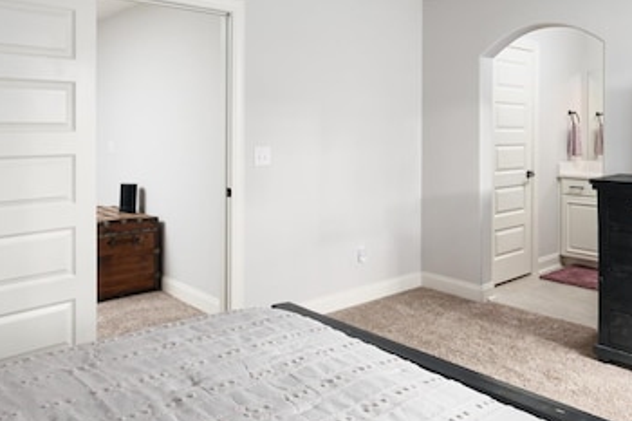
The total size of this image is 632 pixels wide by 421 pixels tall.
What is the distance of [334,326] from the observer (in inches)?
86.6

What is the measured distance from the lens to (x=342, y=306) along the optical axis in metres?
4.45

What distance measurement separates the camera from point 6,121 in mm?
2804

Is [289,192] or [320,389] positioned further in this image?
[289,192]

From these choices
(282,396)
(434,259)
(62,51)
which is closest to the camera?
(282,396)

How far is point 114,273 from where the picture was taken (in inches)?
189

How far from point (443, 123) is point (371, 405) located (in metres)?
3.54

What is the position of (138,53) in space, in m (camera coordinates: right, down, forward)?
(-1.61, -1.45, 5.20)

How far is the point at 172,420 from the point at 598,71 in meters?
5.52

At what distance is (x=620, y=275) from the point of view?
315 cm

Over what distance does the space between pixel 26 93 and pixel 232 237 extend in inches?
59.1

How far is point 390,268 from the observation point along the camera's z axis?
477 centimetres

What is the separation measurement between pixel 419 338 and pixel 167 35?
10.5 feet

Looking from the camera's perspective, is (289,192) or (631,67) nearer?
(631,67)

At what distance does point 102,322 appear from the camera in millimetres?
4284

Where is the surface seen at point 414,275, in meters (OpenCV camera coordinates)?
(0.87, 0.55, 4.94)

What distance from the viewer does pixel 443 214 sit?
4757 millimetres

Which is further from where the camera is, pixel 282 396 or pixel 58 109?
pixel 58 109

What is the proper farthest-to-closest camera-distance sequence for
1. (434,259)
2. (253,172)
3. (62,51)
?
(434,259) → (253,172) → (62,51)

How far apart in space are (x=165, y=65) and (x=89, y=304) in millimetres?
2376

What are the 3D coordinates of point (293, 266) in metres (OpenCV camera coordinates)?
(-0.15, 0.39, 4.16)

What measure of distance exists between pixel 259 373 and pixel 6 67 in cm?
205

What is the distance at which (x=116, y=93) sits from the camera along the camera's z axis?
5536mm
